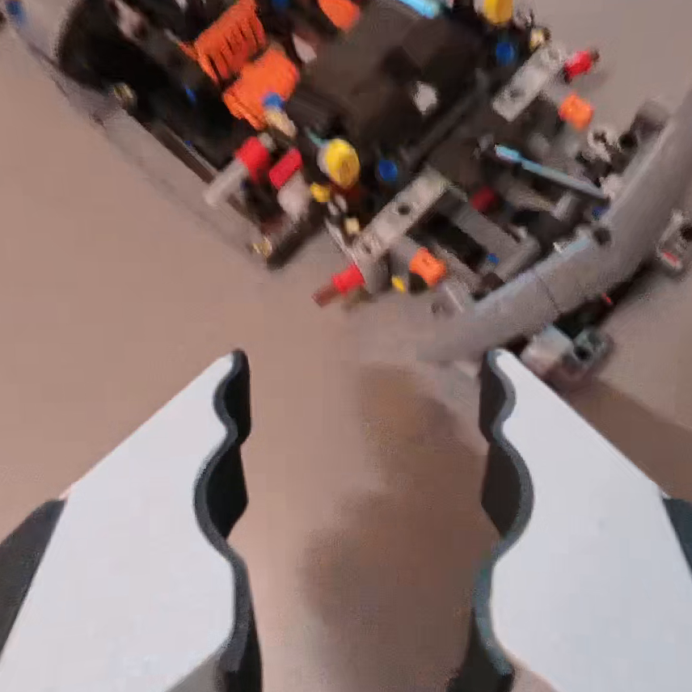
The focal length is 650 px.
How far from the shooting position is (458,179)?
186 mm

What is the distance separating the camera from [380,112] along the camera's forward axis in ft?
0.609

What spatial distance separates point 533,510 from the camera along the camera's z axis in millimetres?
86

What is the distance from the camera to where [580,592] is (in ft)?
0.241

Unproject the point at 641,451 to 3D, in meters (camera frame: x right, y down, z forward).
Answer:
(0.088, 0.032, 0.187)

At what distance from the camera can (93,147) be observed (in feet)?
0.796

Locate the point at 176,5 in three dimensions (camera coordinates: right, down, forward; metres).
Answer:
(-0.051, -0.101, 0.214)

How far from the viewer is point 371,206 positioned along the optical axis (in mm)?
193

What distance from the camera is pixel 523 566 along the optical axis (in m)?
0.077

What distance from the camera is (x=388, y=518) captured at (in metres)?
0.189

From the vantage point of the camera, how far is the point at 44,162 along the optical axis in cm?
24.3
